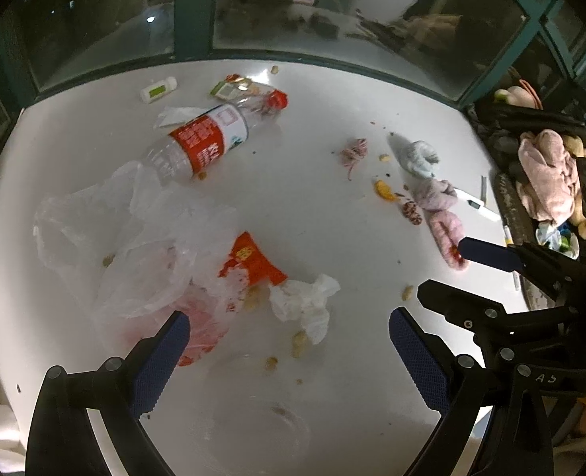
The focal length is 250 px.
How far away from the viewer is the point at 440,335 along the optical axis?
0.291 meters

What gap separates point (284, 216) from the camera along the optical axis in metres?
0.302

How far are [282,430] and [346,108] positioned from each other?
1.717ft

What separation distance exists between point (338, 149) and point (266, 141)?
116 millimetres

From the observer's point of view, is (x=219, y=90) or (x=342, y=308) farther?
(x=219, y=90)

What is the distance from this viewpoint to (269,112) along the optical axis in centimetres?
34.4

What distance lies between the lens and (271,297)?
0.236m

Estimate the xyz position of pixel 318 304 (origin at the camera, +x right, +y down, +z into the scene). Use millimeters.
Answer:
(28, 71, 255)

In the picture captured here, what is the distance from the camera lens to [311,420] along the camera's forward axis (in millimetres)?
216

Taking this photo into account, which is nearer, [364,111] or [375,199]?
[375,199]

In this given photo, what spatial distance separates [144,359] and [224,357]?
0.587 ft

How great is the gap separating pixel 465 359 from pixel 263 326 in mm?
214

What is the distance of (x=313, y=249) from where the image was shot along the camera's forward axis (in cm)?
29.4

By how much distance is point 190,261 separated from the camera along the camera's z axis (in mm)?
164

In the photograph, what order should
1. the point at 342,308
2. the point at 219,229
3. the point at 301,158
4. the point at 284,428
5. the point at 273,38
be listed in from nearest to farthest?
the point at 219,229 → the point at 284,428 → the point at 342,308 → the point at 301,158 → the point at 273,38

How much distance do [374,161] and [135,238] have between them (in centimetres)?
36.3

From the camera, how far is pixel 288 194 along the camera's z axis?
316 mm

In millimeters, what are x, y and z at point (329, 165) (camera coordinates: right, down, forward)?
(54, -108, 352)

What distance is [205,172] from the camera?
299 millimetres

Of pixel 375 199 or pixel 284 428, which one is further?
pixel 375 199

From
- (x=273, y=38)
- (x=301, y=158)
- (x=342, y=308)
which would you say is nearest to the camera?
(x=342, y=308)

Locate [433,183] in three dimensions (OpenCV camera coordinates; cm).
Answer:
(22.1, -8.6, 33.3)

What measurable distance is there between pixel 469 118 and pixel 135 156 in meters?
0.944
